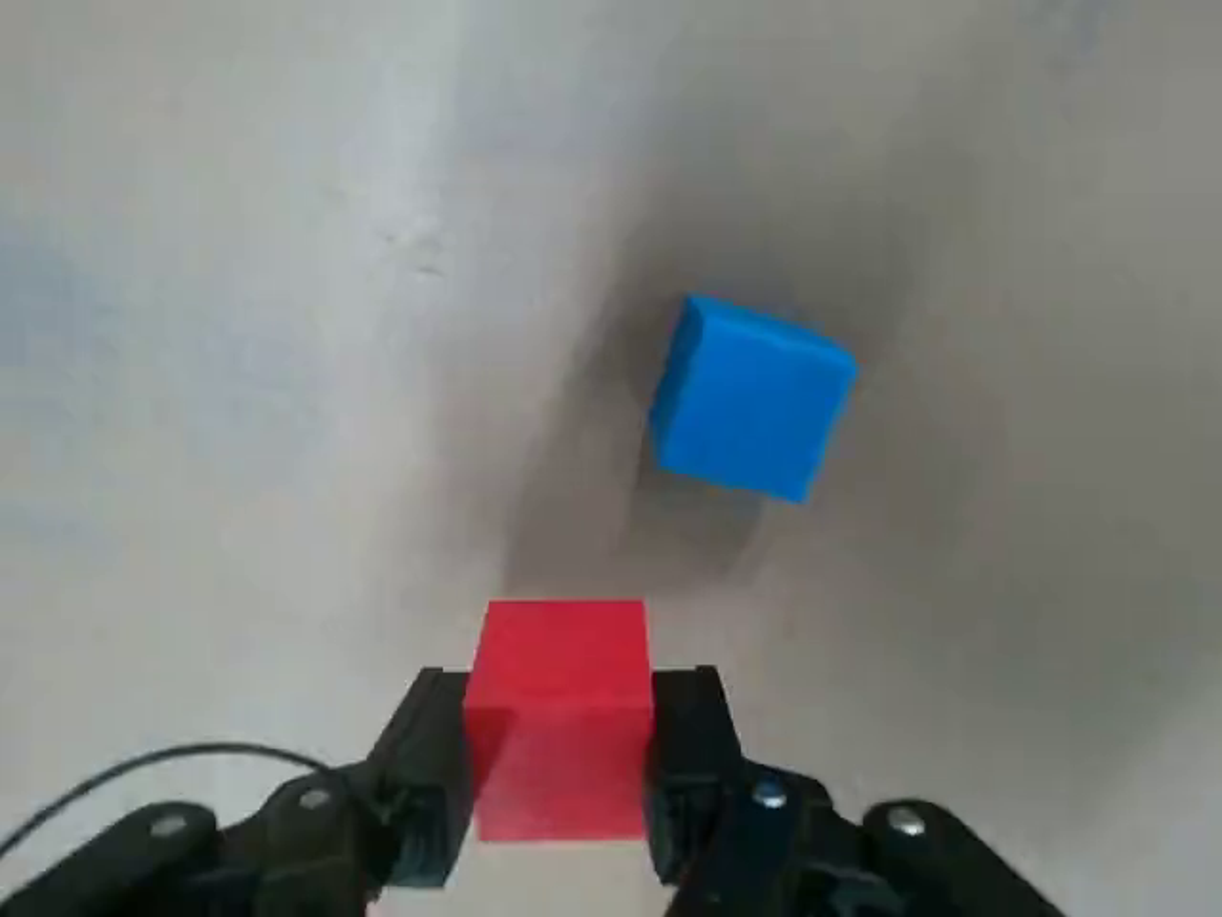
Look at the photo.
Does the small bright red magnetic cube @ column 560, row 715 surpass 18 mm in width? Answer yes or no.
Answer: yes
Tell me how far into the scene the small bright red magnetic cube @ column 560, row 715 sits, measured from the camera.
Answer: 124 mm
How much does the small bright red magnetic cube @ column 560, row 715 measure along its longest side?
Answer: 44 mm
